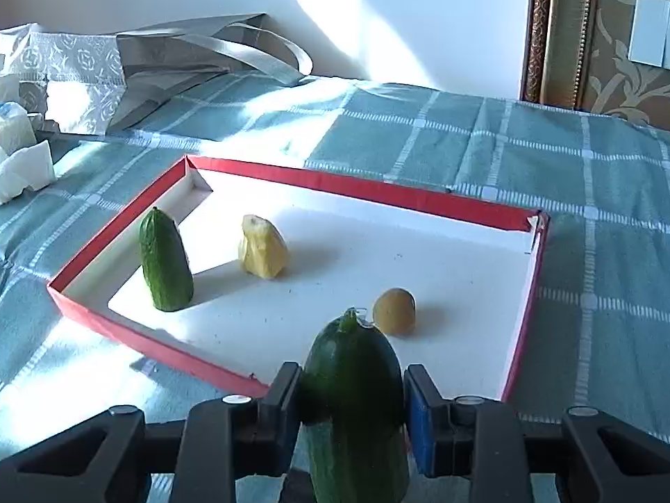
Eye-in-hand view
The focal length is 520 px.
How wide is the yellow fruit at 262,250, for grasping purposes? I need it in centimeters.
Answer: Approx. 3.3 cm.
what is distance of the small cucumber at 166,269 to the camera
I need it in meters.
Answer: Approx. 0.332 m.
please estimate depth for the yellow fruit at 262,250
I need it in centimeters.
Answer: Approx. 34.6 cm.
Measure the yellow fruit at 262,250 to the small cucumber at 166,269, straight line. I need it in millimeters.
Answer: Approx. 66 mm.
